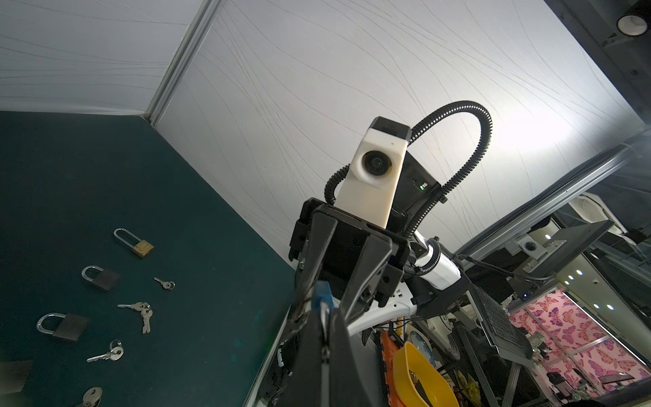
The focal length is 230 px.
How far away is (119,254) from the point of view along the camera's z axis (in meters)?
0.437

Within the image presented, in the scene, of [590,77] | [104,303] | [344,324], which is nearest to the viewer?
[344,324]

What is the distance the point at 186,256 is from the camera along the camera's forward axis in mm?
531

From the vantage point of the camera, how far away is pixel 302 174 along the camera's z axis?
2.423ft

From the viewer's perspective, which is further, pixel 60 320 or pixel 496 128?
pixel 496 128

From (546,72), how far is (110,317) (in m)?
1.016

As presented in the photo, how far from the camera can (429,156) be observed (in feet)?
2.141

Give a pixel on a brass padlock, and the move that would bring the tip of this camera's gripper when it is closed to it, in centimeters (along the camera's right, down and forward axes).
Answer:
(139,245), offset (-36.7, 4.5, 36.9)

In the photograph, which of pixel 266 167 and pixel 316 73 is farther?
pixel 266 167

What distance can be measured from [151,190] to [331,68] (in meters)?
0.568

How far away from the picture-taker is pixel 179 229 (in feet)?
1.851

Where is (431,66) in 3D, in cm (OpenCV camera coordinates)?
(28.8, -31.5, 59.7)

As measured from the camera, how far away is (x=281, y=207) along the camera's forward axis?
783 mm

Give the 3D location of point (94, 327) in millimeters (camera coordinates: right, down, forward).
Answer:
(-349, 190, 351)

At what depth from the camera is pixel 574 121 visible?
563 millimetres

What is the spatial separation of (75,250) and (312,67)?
64.5 cm

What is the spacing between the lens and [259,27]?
658 mm

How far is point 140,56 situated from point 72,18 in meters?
0.165
